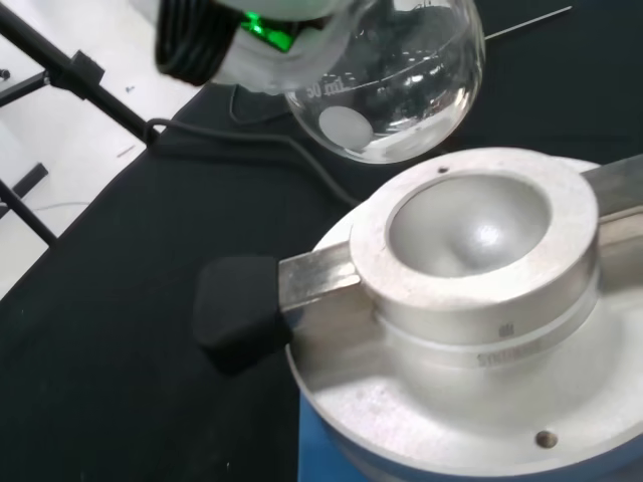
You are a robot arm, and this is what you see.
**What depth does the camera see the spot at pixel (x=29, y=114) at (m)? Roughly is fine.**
3.12m

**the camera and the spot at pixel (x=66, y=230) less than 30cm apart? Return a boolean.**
false

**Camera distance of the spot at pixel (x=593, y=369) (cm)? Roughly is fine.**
18cm

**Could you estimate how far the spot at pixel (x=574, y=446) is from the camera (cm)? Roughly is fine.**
16cm

